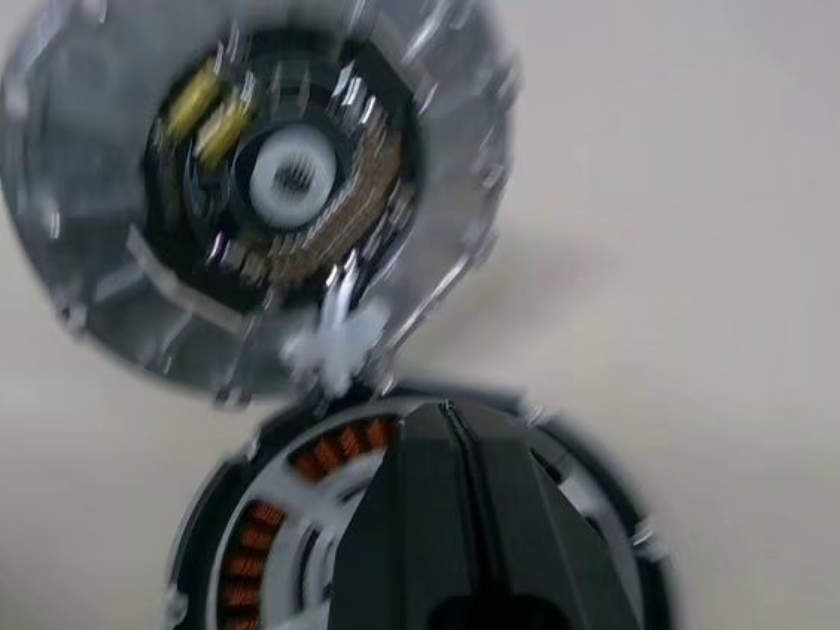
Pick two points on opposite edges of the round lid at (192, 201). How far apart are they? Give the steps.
True size: about 9.7 cm
Opposite edges: (6, 201), (498, 201)
Size in pixels = 498 - 6 = 492 px
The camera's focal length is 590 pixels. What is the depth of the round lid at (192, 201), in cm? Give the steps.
Depth = focal length * true size / size in pixels = 590 * 9.7 / 492 = 11.6 cm
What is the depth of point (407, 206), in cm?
12.8
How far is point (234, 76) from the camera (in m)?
0.102
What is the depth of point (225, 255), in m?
0.119
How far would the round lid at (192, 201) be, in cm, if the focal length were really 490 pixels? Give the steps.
Depth = focal length * true size / size in pixels = 490 * 9.7 / 492 = 9.7 cm
